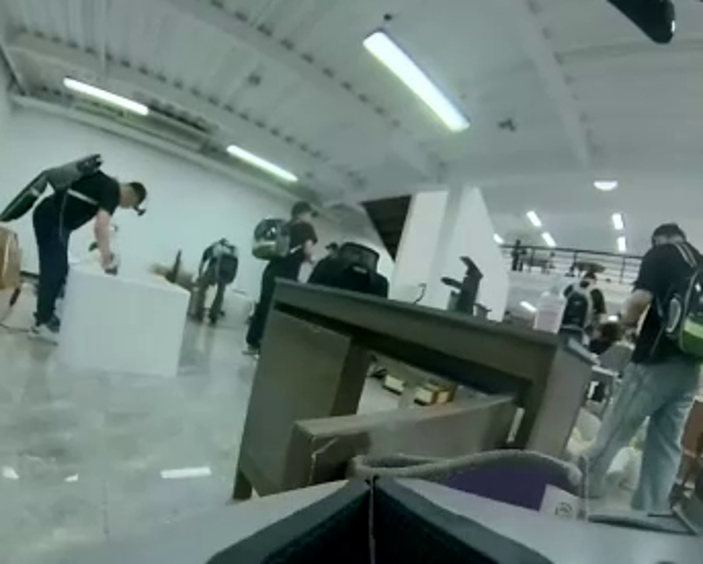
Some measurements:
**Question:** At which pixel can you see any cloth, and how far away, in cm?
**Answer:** <507, 472>, 10 cm

